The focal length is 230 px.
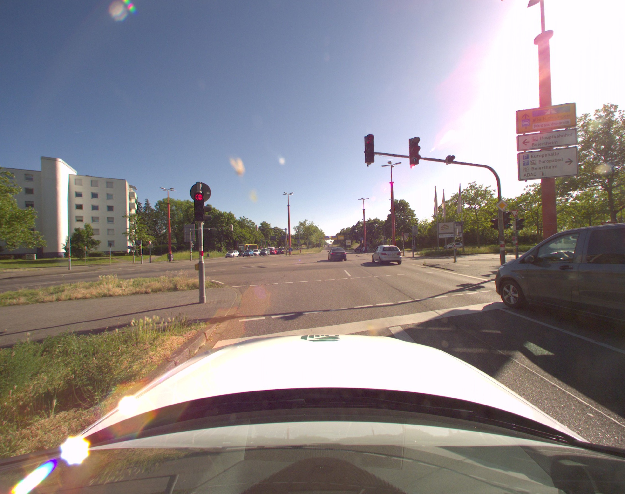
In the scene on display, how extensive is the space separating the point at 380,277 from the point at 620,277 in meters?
8.38

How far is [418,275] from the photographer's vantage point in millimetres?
12043

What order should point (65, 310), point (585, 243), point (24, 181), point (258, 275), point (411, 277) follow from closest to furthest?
point (585, 243) → point (65, 310) → point (411, 277) → point (258, 275) → point (24, 181)

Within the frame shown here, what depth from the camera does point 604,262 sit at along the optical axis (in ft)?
12.7

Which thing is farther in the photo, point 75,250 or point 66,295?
point 75,250

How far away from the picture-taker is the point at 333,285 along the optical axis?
31.2 feet

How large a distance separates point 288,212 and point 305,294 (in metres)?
41.5

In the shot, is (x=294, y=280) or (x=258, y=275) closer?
(x=294, y=280)

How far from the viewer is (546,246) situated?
16.4 feet

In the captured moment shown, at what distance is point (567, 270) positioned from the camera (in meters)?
4.41

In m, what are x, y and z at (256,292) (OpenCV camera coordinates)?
(-2.20, 1.67, 8.47)

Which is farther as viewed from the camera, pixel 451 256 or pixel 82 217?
pixel 82 217

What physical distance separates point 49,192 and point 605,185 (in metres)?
85.5

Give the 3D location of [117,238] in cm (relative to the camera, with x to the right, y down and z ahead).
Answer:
(-4778, -169, 5605)

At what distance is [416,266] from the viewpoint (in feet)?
55.5

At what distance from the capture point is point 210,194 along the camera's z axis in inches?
275

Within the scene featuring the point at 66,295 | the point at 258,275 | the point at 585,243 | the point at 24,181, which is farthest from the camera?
the point at 24,181

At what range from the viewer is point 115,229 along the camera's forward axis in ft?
183

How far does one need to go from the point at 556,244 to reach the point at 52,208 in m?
73.2

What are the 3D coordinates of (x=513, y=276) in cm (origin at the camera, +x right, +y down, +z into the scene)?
(475, 74, 565)

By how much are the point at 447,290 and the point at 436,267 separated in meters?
8.88

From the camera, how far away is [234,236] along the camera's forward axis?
73.6 metres

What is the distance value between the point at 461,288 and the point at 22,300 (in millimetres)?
15019
